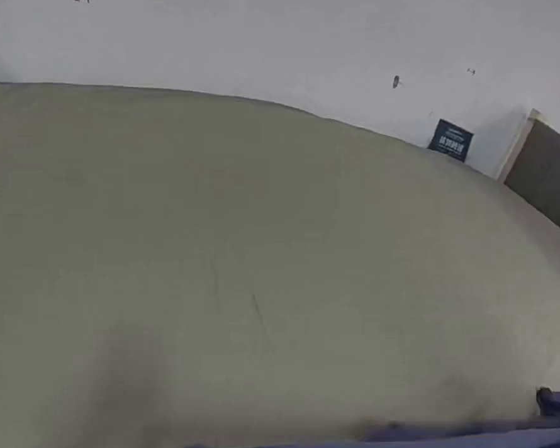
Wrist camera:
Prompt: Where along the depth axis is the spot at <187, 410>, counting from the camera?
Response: Close to 21.6 centimetres.

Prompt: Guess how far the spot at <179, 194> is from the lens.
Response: That's 45.5 centimetres.

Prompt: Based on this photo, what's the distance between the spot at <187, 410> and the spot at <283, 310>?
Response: Roughly 14.1 centimetres.

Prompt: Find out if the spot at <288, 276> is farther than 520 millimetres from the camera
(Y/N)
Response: N

